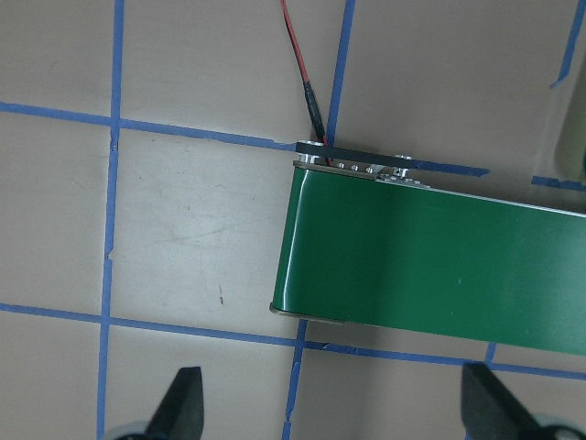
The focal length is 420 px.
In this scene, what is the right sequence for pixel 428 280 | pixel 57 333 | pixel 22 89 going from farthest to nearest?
pixel 57 333 → pixel 22 89 → pixel 428 280

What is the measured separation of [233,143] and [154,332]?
25.2 cm

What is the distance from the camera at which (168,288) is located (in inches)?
20.20

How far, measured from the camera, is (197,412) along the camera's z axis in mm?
139

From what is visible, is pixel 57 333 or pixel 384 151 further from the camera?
pixel 57 333

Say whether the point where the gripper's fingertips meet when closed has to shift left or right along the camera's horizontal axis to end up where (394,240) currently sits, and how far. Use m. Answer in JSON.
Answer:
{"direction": "right", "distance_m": 0.086}

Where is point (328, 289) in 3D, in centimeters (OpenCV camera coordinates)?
(3.3, 6.9, 43.4)

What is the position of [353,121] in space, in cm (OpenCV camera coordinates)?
(6.5, -11.2, 47.3)

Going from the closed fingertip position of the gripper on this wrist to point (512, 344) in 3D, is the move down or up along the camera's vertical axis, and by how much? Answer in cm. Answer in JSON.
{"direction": "down", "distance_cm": 7.2}

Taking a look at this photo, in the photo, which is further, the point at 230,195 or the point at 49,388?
the point at 49,388

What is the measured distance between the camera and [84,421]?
551 millimetres

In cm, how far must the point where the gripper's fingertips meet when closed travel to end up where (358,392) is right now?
42.3

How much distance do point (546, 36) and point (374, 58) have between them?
187mm

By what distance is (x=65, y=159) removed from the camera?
47.9 centimetres

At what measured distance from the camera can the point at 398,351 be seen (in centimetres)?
53.4

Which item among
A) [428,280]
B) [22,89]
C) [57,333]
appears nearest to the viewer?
[428,280]

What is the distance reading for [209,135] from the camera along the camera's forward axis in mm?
475

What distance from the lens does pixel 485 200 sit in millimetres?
418

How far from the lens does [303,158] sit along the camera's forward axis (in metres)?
0.414

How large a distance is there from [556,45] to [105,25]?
0.484 m

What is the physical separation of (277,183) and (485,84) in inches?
9.99

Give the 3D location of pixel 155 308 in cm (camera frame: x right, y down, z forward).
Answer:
(-17.1, 10.6, 51.8)

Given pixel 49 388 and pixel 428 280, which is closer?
pixel 428 280

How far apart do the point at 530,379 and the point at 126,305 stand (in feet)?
1.700

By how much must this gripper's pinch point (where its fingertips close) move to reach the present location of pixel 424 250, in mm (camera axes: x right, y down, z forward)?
(117, -28, 267)

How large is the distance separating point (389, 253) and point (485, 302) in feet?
0.377

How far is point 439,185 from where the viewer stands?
49.0 centimetres
